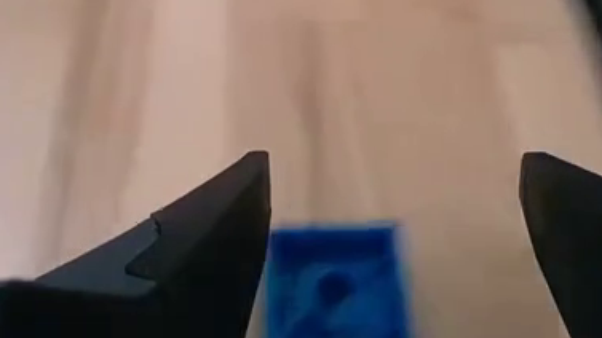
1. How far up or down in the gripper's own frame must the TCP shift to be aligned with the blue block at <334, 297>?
Shift 3.9 cm down.
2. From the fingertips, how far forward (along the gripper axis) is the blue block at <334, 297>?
Around 1.1 cm to go.
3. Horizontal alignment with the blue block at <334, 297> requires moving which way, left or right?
Left, I think.
